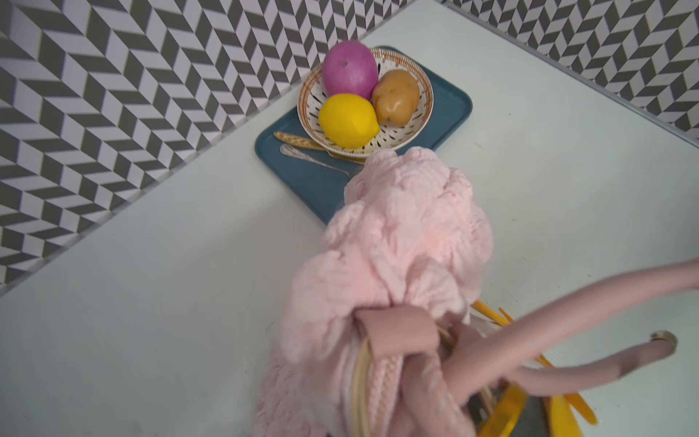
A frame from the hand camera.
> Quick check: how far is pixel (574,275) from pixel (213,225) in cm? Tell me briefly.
About 47.5 cm.
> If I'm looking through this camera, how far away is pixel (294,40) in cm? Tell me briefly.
Looks like 39.7 cm.
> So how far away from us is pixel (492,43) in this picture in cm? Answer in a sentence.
Pixel (492,43) sits about 46.4 cm away.
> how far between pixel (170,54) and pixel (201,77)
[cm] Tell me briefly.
Approximately 4.2 cm.
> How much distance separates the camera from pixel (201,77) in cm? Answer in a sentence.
That's 35.0 cm.
